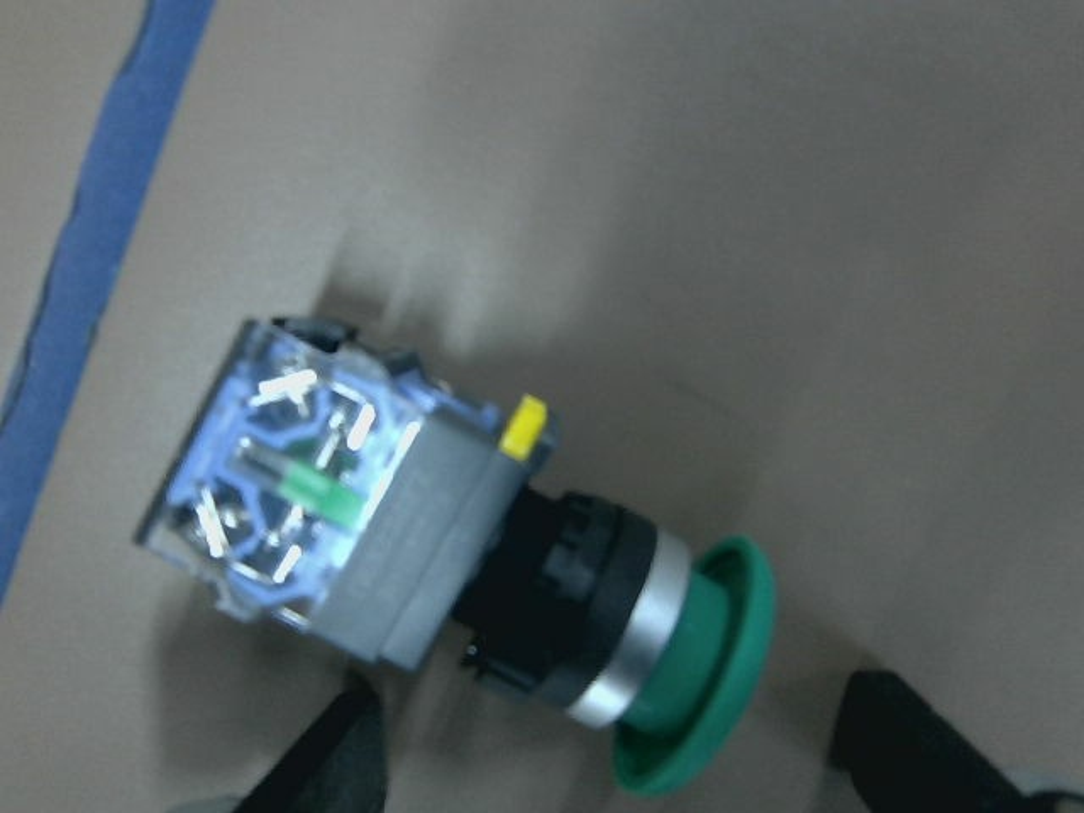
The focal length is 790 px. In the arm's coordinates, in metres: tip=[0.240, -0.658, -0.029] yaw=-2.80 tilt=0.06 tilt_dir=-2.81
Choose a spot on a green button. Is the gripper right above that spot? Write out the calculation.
Green button: pixel (508, 575)
Going straight down, the gripper lands at: (607, 691)
Error right in the picture ≈ -0.019 m
Error up in the picture ≈ 0.043 m
Picture right, in the arm's axes = (cos(yaw), sin(yaw)) = (cos(-2.80), sin(-2.80)) = (-0.942, -0.335)
Picture up, in the arm's axes = (-sin(yaw), cos(yaw)) = (0.335, -0.942)
Move = error right × picture right + error up × picture up = -0.019 × (-0.942, -0.335) + 0.043 × (0.335, -0.942) = (0.032, -0.034) m
New position = tip + move = (0.240, -0.658) + (0.032, -0.034) = (0.272, -0.692) m
Length of the move = √(0.032² + (-0.034)²) = 0.047 m
Lined up (within 0.02 m)? 0.047 ≥ 0.02, so no
